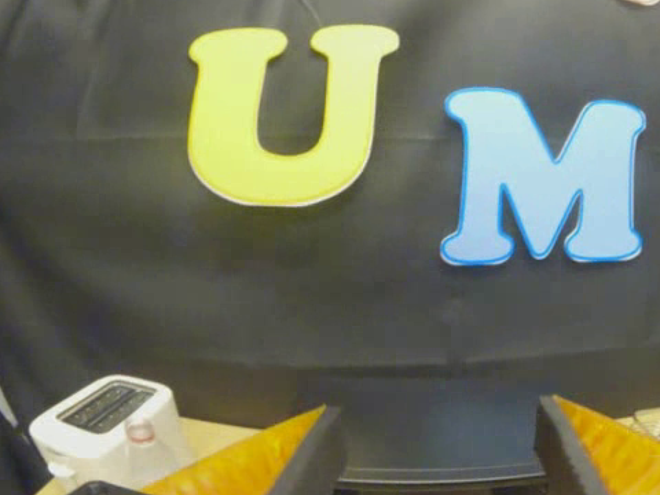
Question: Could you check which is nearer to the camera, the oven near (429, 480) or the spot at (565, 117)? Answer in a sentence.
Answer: The oven near (429, 480) is closest.

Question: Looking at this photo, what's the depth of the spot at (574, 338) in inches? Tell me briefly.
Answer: 25.6 in from the camera.

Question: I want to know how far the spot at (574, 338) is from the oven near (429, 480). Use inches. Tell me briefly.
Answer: Around 18.0 in, point to point.

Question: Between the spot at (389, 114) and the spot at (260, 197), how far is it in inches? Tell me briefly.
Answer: 9.9 in or so.

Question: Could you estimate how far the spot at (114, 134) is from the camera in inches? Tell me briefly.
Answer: 27.8 in or so.

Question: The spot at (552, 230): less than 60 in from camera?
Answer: Yes.

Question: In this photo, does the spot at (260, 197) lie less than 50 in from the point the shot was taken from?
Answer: Yes.

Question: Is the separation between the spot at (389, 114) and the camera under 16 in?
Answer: No.

